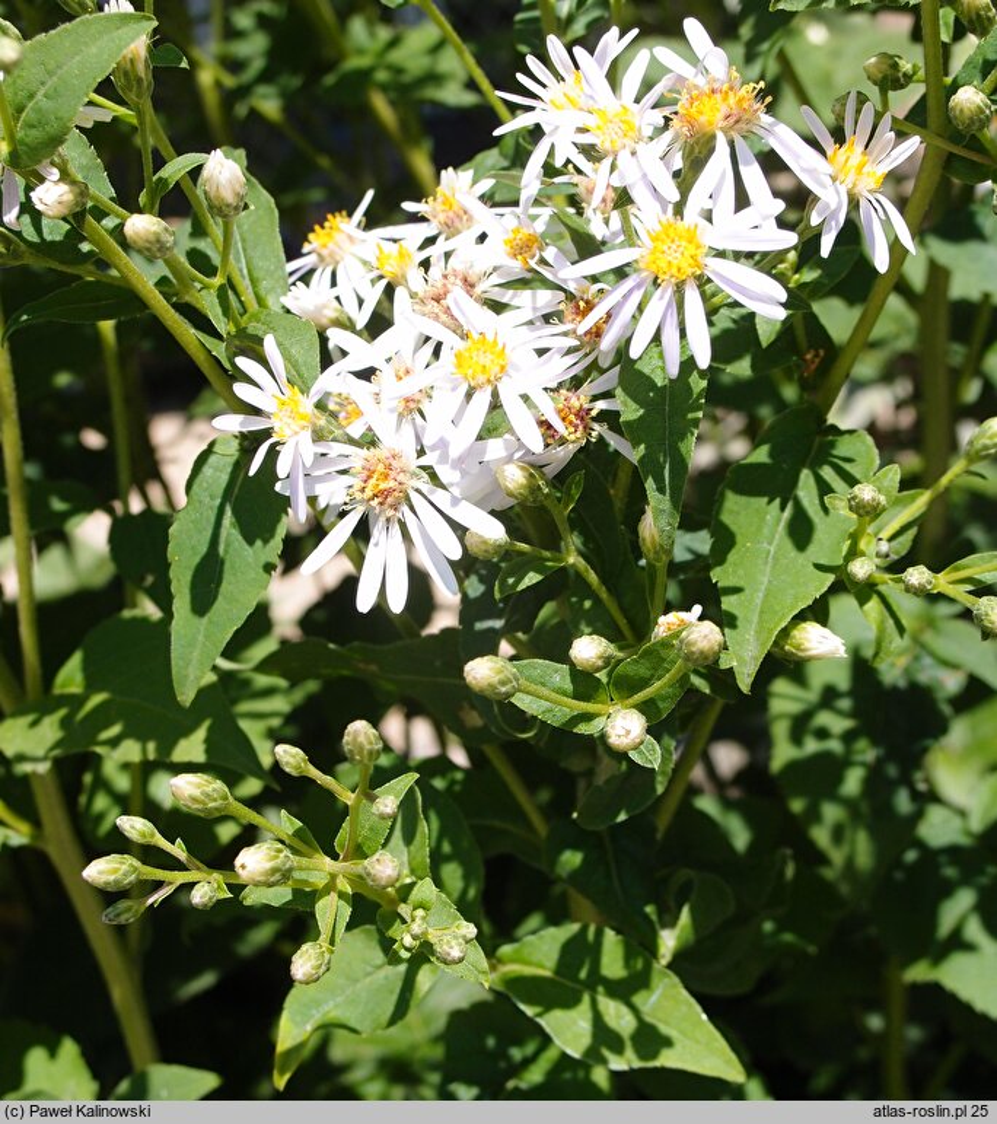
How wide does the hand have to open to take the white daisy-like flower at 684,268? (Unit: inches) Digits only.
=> 1.0
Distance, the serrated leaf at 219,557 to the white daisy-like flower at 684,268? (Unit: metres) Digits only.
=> 0.074
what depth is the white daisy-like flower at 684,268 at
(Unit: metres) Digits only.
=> 0.260
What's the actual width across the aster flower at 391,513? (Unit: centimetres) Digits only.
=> 2.6
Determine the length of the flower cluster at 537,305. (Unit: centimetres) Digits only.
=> 9.3
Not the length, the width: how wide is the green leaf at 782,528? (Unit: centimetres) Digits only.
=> 1.8
